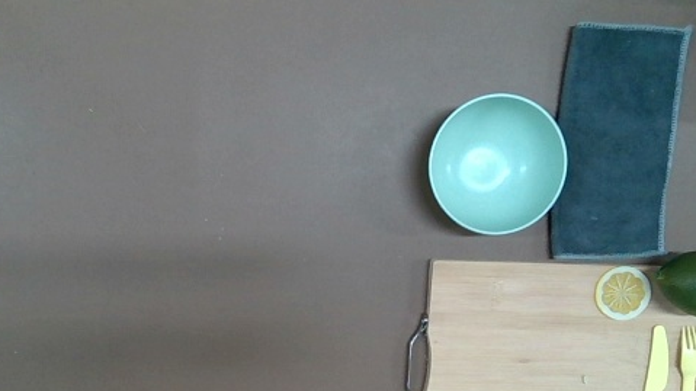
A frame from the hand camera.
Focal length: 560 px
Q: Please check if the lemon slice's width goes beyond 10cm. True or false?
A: False.
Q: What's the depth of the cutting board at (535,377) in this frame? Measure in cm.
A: 60.7
